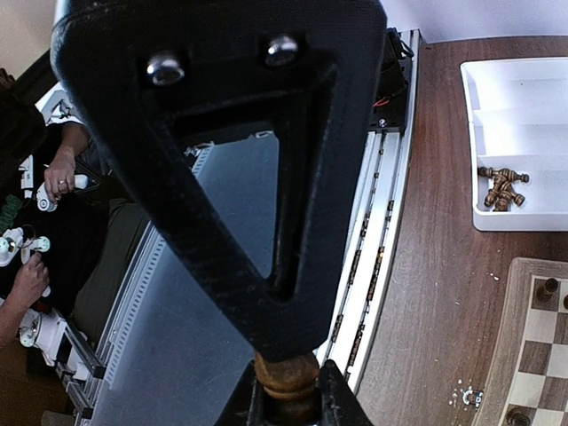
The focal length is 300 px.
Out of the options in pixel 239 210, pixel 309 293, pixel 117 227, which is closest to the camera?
pixel 309 293

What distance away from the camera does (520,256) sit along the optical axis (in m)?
0.26

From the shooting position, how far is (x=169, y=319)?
0.48m

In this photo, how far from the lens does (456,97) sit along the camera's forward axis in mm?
409

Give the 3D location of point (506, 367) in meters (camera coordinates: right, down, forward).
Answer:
(0.199, 0.144, 0.200)

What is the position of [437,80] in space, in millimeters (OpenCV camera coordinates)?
(258, -227, 447)

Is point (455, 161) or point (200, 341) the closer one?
point (455, 161)

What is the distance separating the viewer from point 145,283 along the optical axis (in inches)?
22.44

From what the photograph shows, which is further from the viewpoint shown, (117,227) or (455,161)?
(117,227)

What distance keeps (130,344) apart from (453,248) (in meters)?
0.58

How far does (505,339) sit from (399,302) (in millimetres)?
128

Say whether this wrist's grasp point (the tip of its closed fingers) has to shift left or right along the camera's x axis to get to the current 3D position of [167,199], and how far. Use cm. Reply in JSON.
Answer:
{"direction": "left", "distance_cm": 2.2}

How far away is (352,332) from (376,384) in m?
0.07

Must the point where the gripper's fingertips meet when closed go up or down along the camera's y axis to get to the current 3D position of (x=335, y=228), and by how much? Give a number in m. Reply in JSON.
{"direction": "up", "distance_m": 0.051}

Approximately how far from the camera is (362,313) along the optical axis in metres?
0.33

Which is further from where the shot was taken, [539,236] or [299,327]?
[539,236]

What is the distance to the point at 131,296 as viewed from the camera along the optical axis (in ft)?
1.88

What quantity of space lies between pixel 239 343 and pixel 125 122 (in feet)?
1.32

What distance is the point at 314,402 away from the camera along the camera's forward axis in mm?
74

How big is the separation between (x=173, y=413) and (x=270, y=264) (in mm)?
289

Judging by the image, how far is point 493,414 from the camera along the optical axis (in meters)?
0.18

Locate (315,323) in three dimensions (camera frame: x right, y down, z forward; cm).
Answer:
(0.6, 2.5, 6.3)

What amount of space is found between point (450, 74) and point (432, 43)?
0.385 feet

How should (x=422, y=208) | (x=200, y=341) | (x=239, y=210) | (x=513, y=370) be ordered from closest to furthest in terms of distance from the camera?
(x=513, y=370)
(x=422, y=208)
(x=200, y=341)
(x=239, y=210)

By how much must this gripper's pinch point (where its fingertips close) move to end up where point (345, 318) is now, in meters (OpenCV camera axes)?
(0.066, 0.072, 0.245)

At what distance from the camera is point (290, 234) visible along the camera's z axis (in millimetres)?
60

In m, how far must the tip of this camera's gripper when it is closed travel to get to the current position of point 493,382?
0.24
